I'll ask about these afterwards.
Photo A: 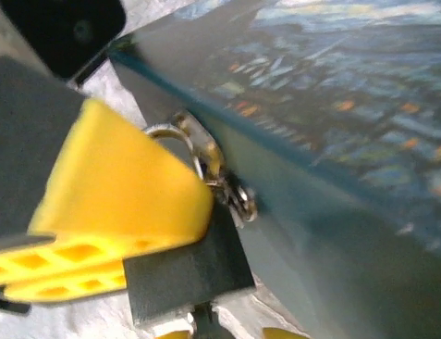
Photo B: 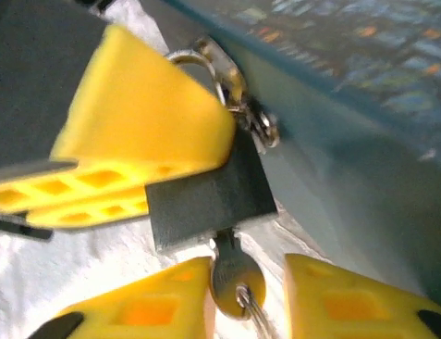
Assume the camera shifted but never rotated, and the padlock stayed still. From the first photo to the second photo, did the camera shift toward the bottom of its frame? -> Yes.
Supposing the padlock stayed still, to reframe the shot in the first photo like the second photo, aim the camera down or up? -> Down.
